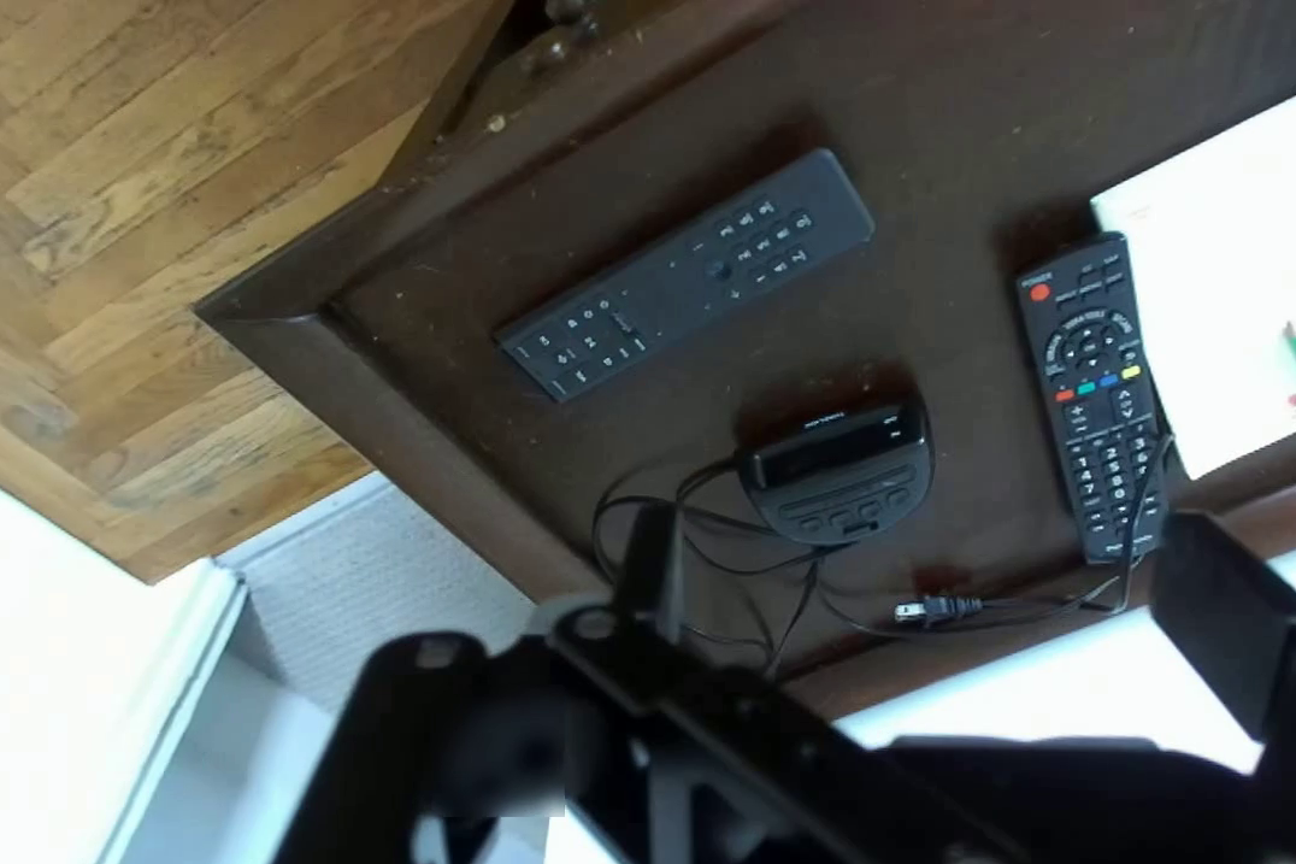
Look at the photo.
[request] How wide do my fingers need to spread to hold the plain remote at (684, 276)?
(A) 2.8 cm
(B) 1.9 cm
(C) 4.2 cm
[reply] C
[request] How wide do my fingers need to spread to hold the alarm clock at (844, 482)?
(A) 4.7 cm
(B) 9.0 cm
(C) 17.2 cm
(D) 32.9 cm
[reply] B
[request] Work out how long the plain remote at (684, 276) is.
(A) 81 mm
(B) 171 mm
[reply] B
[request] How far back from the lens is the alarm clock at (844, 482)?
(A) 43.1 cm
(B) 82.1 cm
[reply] A
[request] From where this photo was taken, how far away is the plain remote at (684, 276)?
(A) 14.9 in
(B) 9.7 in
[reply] A
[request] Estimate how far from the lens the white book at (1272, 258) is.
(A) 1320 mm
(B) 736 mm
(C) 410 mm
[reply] C
